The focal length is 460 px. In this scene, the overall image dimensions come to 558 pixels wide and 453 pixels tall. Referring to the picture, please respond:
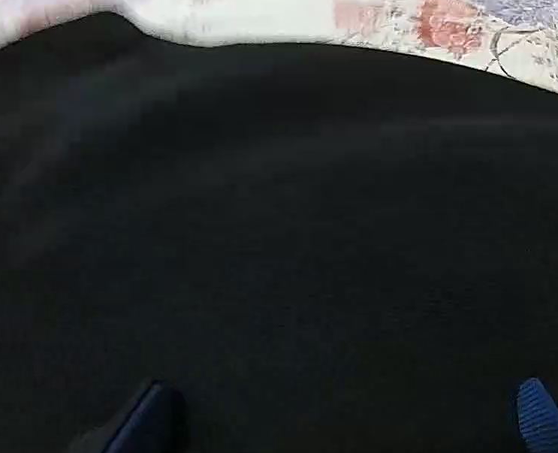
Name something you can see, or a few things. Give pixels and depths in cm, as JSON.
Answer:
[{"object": "bedspread", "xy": [533, 19], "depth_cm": 27.5}]

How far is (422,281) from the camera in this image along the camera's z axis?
0.124 metres

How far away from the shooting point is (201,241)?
0.145 meters

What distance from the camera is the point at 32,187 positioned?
18.0 cm

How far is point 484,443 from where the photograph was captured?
96 millimetres

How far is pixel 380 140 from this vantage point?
0.523ft

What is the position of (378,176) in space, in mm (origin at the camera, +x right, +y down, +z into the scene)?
(32, -16, 149)

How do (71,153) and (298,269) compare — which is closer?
(298,269)

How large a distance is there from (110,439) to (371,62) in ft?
0.560

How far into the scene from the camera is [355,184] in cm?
14.9

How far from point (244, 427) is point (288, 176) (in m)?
0.082

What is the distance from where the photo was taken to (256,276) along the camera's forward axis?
134 millimetres

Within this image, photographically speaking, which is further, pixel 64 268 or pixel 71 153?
pixel 71 153

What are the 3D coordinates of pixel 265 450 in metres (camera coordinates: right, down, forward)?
(-0.005, 0.054, 0.104)

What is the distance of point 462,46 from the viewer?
24.6 cm

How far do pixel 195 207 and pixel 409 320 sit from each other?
7.9cm

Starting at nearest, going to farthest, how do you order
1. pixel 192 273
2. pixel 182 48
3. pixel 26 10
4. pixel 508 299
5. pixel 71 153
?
pixel 508 299 → pixel 192 273 → pixel 71 153 → pixel 182 48 → pixel 26 10

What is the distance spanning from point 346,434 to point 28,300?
11.5 cm
